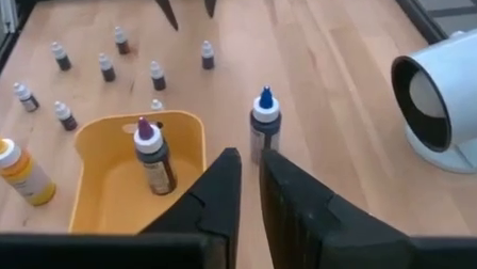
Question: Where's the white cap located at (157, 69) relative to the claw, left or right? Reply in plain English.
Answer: With the gripper as reference, the white cap located at (157, 69) sits to the left.

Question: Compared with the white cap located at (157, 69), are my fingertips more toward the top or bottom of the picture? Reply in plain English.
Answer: The fingertips are nearer the bottom of the picture than the white cap located at (157, 69).

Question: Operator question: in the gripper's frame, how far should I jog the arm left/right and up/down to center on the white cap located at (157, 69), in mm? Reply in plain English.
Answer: The sideways and vertical offset from the gripper's axis to the white cap located at (157, 69) is 102mm to the left and 69mm down.

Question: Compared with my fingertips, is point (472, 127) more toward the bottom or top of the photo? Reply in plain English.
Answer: Point (472, 127) is closer to the top edge than the fingertips.

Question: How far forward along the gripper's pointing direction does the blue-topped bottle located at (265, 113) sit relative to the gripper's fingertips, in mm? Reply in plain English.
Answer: The gripper's remaining advance to be level with the blue-topped bottle located at (265, 113) is 245mm.

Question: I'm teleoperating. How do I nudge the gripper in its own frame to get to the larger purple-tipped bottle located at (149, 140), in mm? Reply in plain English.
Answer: The hand-frame displacement from the fingertips to the larger purple-tipped bottle located at (149, 140) is 80mm to the left, 94mm down and 219mm forward.

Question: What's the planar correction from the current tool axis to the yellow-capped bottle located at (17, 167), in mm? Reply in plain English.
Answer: The in-plane displacement from the gripper axis to the yellow-capped bottle located at (17, 167) amounts to 221mm to the left and 126mm down.

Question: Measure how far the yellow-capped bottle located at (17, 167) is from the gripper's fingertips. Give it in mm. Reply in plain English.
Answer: From the end effector fingertips to the yellow-capped bottle located at (17, 167) it is 337mm.

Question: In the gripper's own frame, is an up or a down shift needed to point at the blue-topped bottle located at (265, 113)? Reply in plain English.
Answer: In gripper coordinates, the vertical direction toward the blue-topped bottle located at (265, 113) is down.

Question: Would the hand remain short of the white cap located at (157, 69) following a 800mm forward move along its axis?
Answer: No

